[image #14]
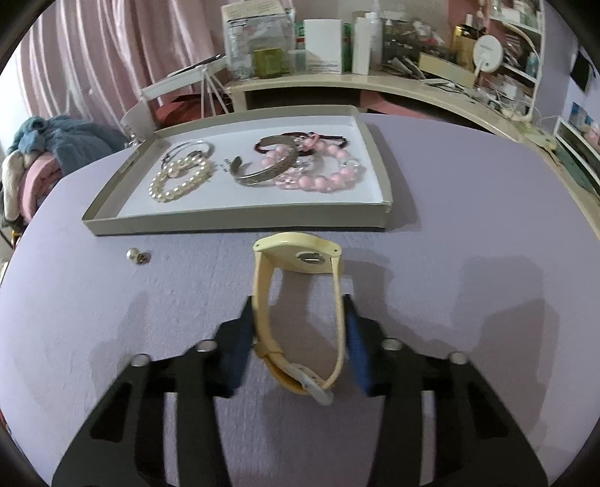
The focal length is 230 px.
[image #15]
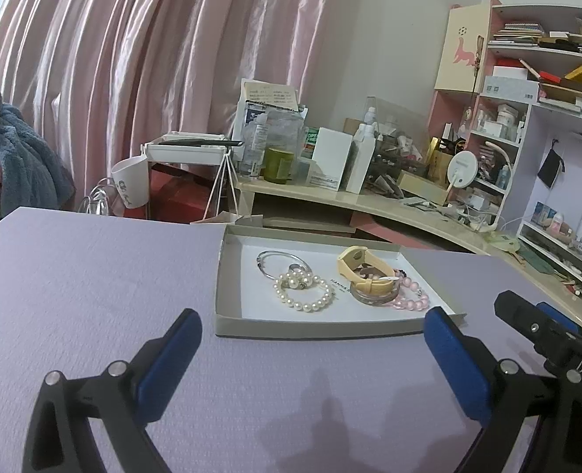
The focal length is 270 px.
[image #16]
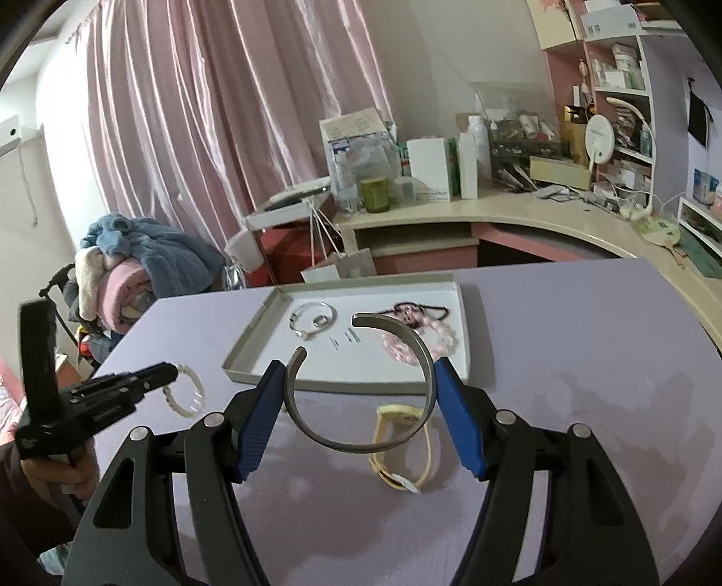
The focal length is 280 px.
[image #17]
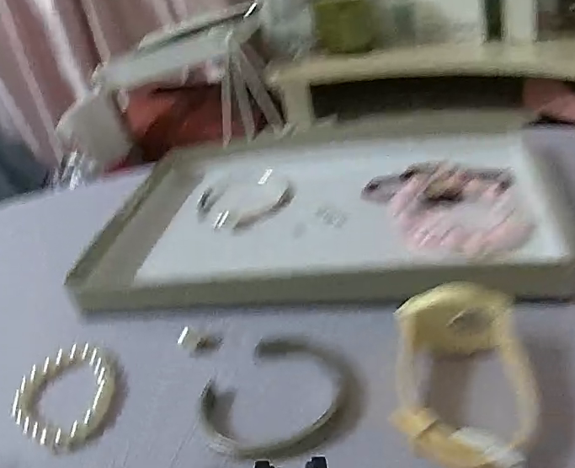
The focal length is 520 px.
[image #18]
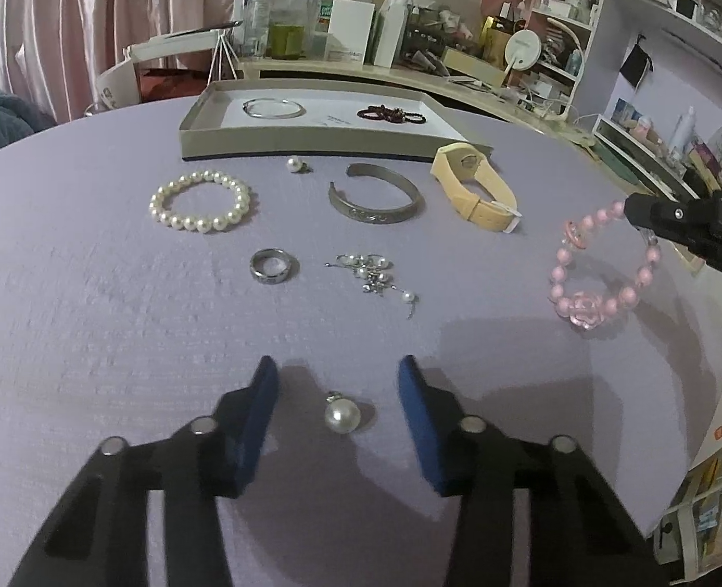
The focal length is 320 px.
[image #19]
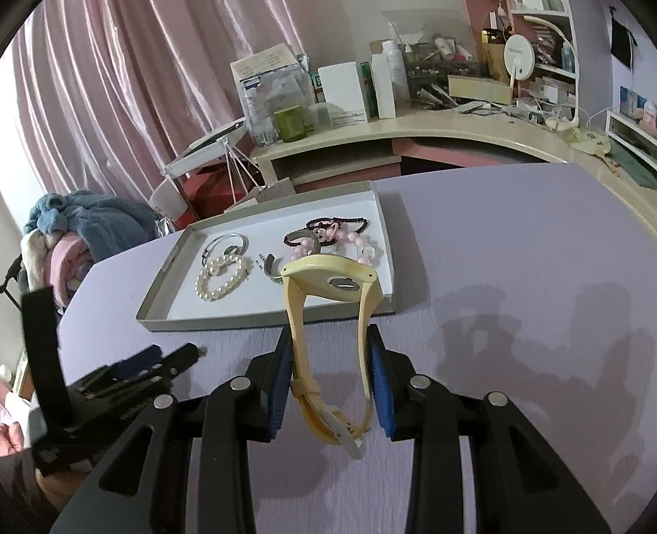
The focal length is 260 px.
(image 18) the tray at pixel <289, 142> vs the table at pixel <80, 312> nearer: table
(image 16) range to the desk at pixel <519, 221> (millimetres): 593
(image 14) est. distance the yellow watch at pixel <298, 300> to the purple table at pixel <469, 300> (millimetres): 113
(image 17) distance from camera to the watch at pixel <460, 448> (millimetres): 165
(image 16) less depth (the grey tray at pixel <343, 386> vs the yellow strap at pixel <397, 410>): yellow strap
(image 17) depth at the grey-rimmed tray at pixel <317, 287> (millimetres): 263
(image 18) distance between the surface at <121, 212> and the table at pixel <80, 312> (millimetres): 88
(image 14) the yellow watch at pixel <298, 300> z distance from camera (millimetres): 132
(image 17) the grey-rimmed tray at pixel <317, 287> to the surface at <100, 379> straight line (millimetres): 126
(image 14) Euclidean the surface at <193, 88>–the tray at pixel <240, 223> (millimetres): 950
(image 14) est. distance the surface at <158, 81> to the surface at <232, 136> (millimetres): 847
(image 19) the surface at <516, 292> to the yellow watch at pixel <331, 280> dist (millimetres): 179
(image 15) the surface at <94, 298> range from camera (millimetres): 221
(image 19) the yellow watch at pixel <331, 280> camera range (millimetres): 124
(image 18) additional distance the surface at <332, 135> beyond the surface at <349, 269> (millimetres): 67
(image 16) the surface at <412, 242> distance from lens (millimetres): 770
